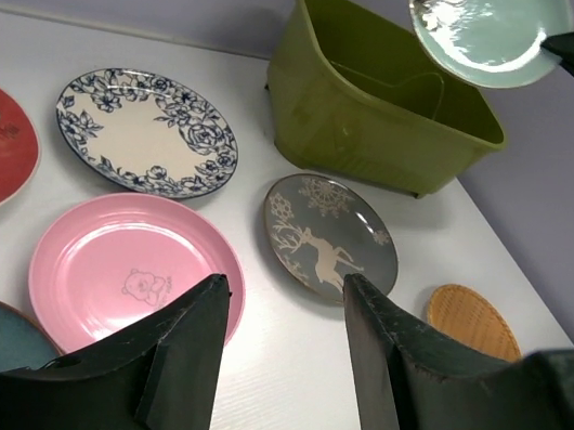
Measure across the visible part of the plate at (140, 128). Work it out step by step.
Physical size ≈ 21.2 cm
Edges: (64, 91), (231, 175)
Apparent size = √((231 - 64)² + (175 - 91)²) = 187 px
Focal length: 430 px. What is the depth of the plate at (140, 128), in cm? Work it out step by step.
Depth = focal length × physical size / apparent size = 430 × 21.2 / 187 = 48.7 cm
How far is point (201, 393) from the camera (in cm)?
11.2
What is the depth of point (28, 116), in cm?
43.0
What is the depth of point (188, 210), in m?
0.467
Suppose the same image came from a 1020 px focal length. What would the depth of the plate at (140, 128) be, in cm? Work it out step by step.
Depth = focal length × physical size / apparent size = 1020 × 21.2 / 187 = 115.6 cm
